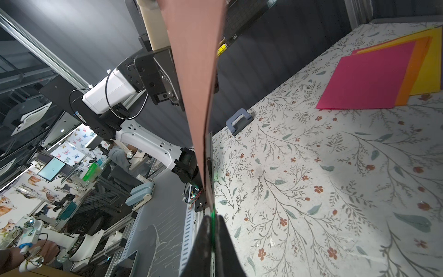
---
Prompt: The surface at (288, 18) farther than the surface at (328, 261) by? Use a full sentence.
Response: In this image, the surface at (288, 18) is behind the surface at (328, 261) by roughly 34.9 centimeters.

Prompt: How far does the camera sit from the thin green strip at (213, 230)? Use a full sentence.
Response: The distance between the lens and the thin green strip at (213, 230) is 7.9 centimeters.

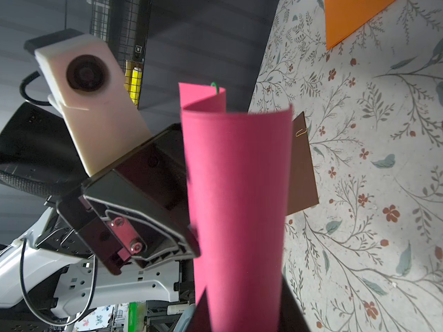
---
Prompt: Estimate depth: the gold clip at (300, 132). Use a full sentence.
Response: From where the picture was taken, the gold clip at (300, 132) is about 38.3 centimeters away.

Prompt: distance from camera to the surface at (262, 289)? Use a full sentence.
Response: Relative to the camera, the surface at (262, 289) sits at a depth of 5.6 centimeters.

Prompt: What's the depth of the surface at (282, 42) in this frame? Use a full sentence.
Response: In camera coordinates, the surface at (282, 42) has a depth of 48.4 centimeters.

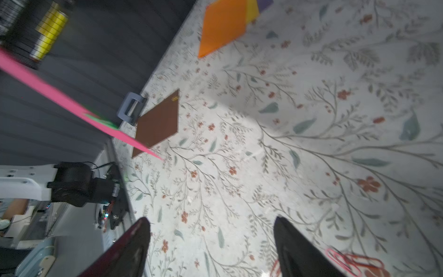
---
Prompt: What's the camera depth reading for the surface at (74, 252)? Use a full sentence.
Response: The surface at (74, 252) has a depth from the camera of 47.7 centimeters.

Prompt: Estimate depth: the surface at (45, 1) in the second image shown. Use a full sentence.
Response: The distance from the camera to the surface at (45, 1) in the second image shown is 49.7 centimeters.

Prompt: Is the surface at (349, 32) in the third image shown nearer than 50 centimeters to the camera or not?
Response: yes

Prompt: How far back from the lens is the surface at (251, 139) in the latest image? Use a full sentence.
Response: The range from the camera to the surface at (251, 139) in the latest image is 26.8 centimeters.

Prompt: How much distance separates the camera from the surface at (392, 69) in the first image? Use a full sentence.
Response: Along the camera's viewing axis, the surface at (392, 69) in the first image is 37.0 centimeters out.

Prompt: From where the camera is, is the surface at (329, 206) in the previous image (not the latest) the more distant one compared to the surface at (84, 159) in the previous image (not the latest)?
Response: yes

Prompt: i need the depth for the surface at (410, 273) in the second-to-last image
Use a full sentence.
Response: The range from the camera to the surface at (410, 273) in the second-to-last image is 20.1 centimeters.

